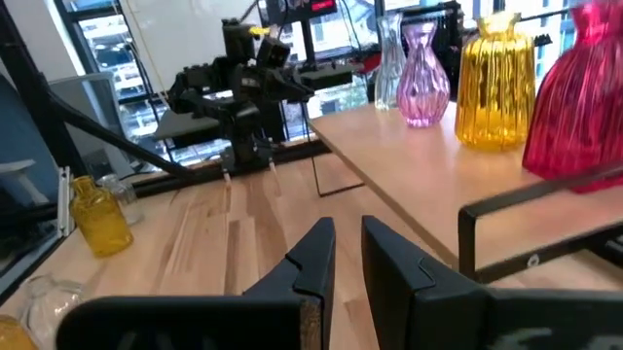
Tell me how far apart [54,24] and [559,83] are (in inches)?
151.20

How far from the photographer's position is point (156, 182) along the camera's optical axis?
2.454 feet

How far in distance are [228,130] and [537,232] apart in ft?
2.09

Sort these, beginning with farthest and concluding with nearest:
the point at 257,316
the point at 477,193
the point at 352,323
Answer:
the point at 352,323
the point at 477,193
the point at 257,316

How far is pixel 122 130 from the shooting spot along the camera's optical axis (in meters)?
1.88

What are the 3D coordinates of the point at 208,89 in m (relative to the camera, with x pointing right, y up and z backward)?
(-0.244, 0.193, -0.705)

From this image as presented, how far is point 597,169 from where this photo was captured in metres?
0.16

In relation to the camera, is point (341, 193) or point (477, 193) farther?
point (341, 193)

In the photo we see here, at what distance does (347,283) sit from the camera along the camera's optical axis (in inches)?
14.39

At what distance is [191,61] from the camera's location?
3.09 m

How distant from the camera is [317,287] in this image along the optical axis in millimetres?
61

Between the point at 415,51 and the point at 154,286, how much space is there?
0.44m

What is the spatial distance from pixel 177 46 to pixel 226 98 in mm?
2796

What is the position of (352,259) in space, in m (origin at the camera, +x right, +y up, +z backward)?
(0.045, -0.107, -0.403)

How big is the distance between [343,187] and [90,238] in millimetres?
430

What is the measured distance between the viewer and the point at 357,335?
0.984 feet

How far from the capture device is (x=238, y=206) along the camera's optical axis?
0.60m

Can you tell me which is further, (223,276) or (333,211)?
(333,211)

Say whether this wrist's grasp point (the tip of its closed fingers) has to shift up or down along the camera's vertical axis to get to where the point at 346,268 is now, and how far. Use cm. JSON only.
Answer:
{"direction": "down", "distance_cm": 9.6}

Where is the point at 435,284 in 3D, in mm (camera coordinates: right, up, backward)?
(23, -21, -61)

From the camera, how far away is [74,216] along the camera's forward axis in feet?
1.59

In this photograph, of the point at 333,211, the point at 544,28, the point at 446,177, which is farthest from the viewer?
the point at 544,28

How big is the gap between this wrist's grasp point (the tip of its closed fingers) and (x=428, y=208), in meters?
0.12

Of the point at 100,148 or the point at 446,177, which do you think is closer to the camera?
the point at 446,177

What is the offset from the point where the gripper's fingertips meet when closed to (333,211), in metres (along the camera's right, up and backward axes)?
(0.016, -0.041, -0.413)

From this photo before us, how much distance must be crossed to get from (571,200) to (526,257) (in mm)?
65

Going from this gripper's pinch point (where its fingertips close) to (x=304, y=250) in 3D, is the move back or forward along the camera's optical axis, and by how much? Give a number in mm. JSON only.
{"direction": "back", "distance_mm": 32}
